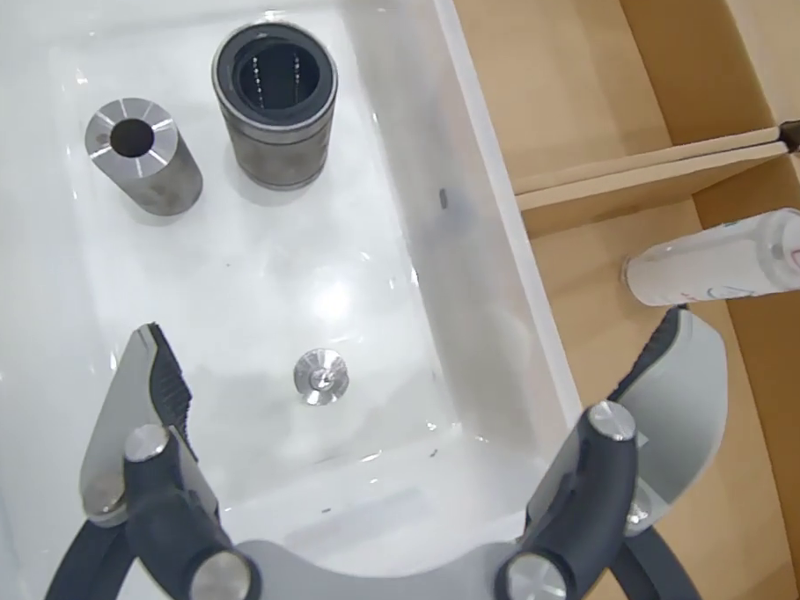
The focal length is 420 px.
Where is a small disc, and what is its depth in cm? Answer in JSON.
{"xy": [320, 377], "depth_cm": 23.5}
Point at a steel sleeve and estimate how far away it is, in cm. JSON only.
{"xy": [144, 157], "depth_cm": 18.1}
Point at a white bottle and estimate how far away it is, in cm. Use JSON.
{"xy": [765, 259], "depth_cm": 18.8}
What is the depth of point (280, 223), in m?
0.240
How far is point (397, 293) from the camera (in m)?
0.249
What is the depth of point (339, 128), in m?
0.253
